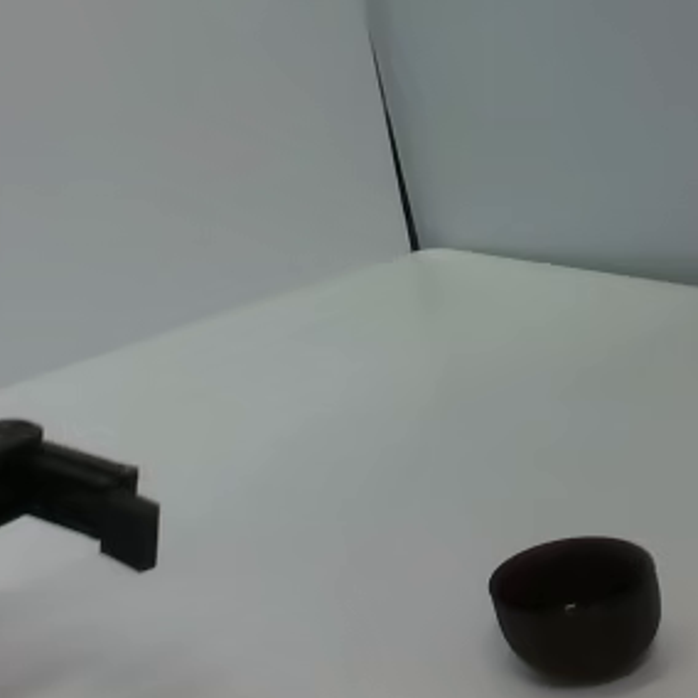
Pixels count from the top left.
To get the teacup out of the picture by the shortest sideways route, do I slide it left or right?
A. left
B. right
B
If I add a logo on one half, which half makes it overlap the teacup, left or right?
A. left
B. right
B
